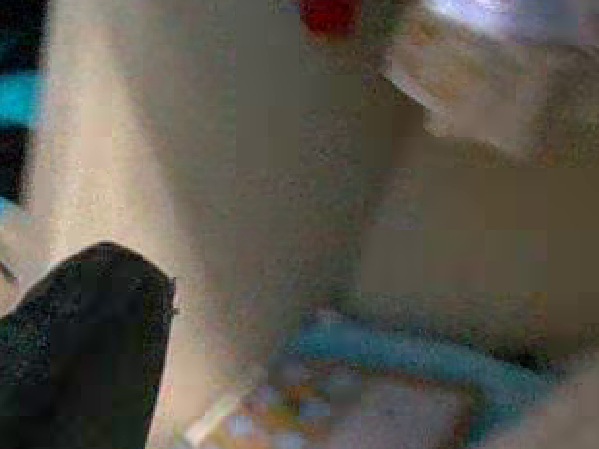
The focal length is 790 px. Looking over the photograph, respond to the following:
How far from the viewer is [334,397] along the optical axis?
671 millimetres

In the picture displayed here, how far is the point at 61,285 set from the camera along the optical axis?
0.274 ft

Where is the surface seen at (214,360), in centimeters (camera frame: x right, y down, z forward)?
(-7.7, 12.7, 73.0)

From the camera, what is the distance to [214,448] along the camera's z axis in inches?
25.74

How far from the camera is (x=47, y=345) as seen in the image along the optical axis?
0.072 meters

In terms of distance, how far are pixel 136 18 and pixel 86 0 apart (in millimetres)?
34

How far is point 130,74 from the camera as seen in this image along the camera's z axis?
1.484 ft

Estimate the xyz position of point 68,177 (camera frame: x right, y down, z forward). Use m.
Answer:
(-0.130, -0.026, 0.462)

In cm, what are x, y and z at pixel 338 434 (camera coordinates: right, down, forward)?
(3.2, 17.1, 63.2)

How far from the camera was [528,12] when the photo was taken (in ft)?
0.565

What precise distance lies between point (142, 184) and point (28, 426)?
0.457 m

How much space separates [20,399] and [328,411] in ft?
2.009

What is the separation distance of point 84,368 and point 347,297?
69.7cm

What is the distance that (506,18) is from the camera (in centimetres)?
17.5

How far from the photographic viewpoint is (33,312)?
78 mm

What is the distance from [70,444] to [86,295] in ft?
0.055

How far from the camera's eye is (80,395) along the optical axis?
72 mm
